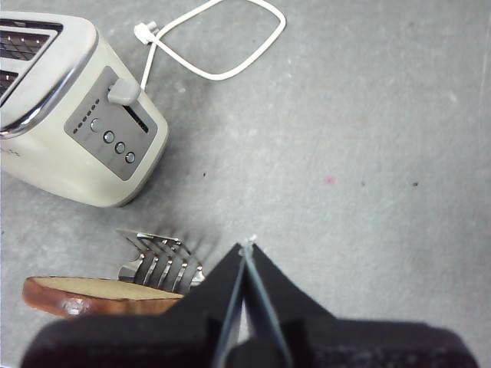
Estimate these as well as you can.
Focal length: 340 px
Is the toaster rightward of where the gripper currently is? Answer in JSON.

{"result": false}

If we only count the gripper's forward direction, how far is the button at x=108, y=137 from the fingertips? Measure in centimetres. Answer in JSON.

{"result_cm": 24.8}

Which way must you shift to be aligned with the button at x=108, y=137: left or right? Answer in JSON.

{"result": "left"}

